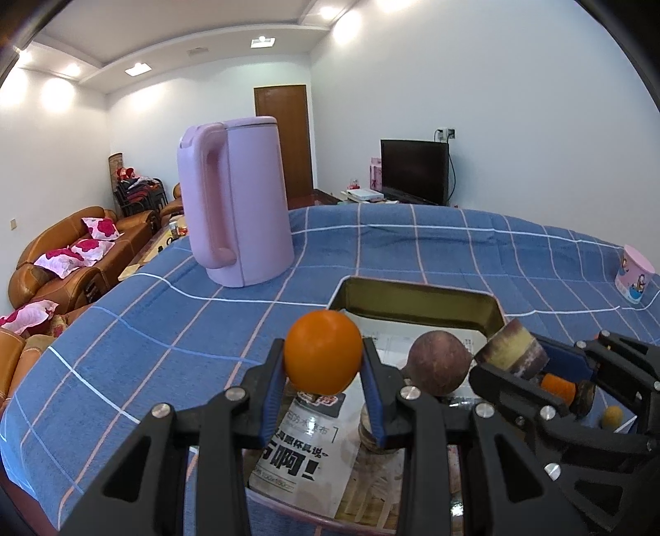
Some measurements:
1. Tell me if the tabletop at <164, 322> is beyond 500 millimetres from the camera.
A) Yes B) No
B)
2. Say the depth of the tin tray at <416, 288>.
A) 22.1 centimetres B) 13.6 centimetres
A)
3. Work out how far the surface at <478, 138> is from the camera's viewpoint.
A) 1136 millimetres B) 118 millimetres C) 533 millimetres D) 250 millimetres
A)
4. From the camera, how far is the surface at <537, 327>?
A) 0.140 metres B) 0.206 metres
B)
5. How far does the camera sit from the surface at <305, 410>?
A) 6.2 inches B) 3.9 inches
A)
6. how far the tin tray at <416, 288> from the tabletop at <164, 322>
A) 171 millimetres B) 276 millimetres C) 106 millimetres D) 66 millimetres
B)
